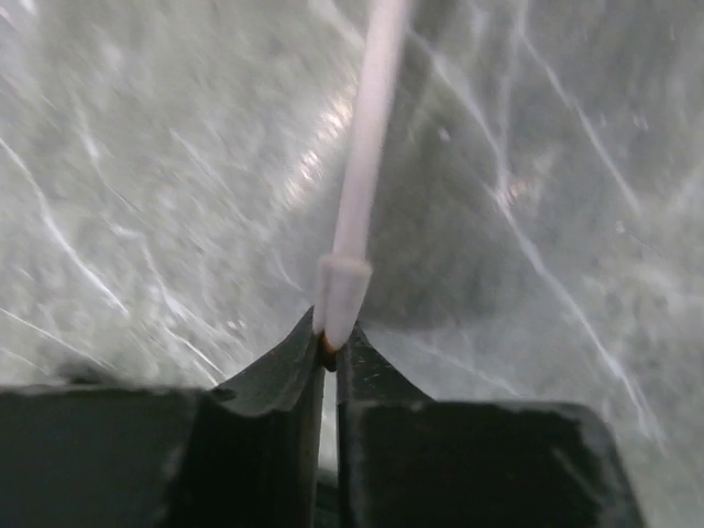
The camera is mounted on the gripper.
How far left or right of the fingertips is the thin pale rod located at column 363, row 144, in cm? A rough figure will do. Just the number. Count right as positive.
1

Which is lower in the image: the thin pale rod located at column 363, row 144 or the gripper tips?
the gripper tips

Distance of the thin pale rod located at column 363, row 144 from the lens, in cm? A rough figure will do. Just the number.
12

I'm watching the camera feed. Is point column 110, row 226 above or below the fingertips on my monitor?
above

